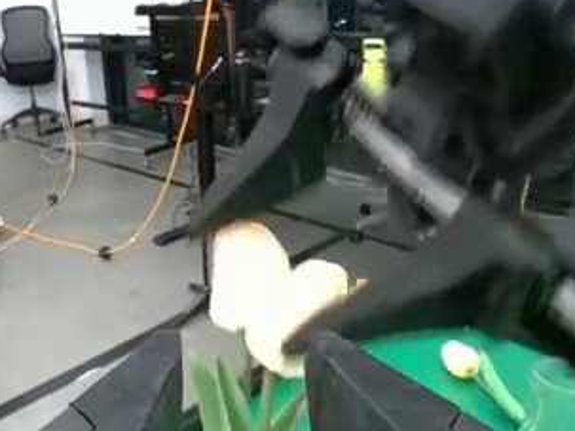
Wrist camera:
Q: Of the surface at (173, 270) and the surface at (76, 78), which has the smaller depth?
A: The surface at (173, 270).
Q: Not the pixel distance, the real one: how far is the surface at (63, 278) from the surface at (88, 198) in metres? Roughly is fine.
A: 1.0 m.
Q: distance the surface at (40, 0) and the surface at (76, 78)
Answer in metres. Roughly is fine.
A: 0.7 m.
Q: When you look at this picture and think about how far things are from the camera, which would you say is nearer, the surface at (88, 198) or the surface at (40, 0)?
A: The surface at (88, 198).
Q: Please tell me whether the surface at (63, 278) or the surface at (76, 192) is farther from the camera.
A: The surface at (76, 192).
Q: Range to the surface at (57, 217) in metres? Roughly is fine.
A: 3.3 m.
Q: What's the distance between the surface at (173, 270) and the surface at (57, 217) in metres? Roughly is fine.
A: 1.0 m.
